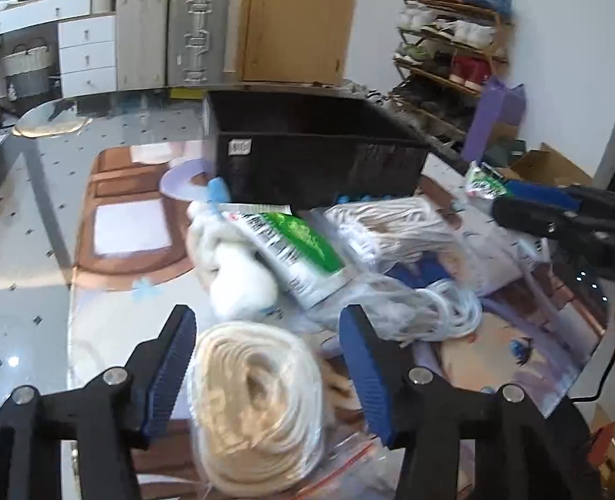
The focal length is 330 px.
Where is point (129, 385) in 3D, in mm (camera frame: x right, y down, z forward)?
(-41, 33, 66)

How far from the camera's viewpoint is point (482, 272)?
258 mm

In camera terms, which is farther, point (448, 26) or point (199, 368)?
point (448, 26)

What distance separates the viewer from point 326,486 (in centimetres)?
11.8

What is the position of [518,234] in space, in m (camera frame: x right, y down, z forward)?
(0.126, -0.007, 0.168)

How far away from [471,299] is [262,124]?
0.803ft

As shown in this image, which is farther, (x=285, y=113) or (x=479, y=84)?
(x=479, y=84)

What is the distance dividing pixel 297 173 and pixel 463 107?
1.685 m

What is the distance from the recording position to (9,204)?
0.689 feet

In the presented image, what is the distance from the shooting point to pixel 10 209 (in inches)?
8.13

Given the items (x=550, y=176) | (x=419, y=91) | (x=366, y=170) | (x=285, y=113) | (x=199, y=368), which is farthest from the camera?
(x=419, y=91)

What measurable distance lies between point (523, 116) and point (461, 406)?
178.0cm

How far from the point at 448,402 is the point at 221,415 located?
0.089m

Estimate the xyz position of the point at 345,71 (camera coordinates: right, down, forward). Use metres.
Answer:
(0.354, -1.496, 2.501)

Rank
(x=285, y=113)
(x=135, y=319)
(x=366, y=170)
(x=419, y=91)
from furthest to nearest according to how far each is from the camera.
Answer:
(x=419, y=91) → (x=285, y=113) → (x=366, y=170) → (x=135, y=319)

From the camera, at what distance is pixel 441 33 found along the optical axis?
1310 millimetres

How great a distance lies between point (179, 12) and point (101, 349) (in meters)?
1.891

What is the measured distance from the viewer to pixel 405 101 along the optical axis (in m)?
1.730

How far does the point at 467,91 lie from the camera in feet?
4.368

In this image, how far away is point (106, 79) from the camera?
1.435 metres

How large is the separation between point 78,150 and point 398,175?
345 millimetres

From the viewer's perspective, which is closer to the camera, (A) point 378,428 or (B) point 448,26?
(A) point 378,428

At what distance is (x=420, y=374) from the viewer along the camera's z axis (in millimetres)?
79
